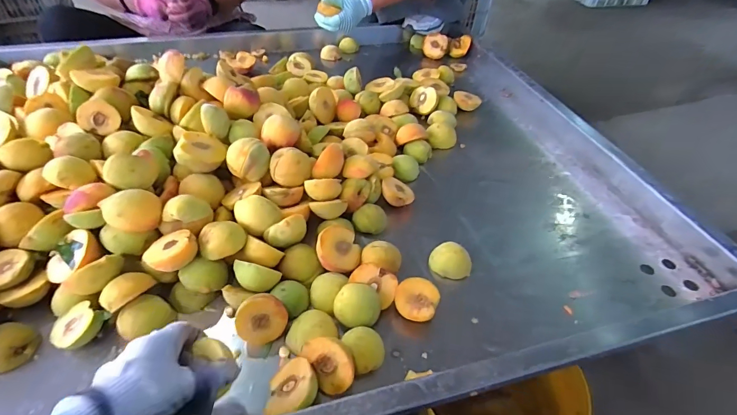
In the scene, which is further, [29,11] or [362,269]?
[29,11]

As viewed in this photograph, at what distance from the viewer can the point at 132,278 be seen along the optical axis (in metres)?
0.484

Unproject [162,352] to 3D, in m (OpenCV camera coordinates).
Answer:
(-0.186, 0.131, 0.350)

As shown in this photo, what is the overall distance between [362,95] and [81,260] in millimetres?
607

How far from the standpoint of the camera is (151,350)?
34.8 centimetres

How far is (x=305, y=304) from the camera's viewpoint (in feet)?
1.694

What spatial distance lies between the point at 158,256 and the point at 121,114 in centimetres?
31.5

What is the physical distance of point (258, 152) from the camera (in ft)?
1.954

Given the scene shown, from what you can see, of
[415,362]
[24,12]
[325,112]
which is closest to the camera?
[415,362]

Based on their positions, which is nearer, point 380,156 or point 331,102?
point 380,156

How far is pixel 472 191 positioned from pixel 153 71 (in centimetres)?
62.9

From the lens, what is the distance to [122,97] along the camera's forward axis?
2.195 feet

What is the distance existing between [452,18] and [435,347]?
1021 millimetres

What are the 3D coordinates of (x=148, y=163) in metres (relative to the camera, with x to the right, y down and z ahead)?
(-0.313, -0.063, 0.553)

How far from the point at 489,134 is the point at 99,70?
30.07 inches

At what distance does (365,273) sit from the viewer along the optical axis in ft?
1.703

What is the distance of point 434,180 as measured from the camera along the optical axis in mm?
740

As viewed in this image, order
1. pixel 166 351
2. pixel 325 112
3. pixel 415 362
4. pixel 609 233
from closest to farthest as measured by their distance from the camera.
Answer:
pixel 166 351 → pixel 415 362 → pixel 609 233 → pixel 325 112

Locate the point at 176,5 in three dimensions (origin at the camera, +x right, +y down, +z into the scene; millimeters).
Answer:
(-536, -564, 1085)

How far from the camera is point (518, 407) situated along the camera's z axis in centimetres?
78.4

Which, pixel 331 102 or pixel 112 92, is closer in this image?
pixel 112 92

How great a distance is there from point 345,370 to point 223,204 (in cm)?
31.8

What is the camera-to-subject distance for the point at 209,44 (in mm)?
1128
